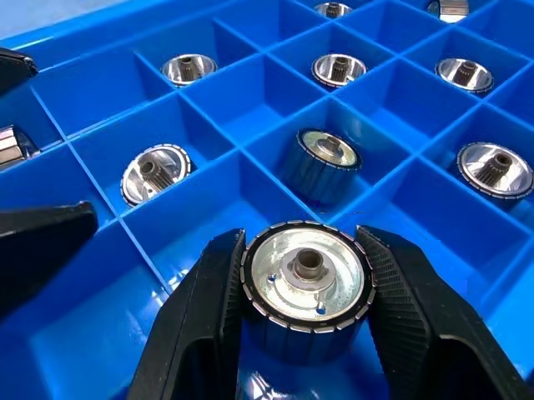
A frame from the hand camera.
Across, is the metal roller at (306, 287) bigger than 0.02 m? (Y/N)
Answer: Y.
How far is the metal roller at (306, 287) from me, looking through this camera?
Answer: Approximately 8.0 cm.
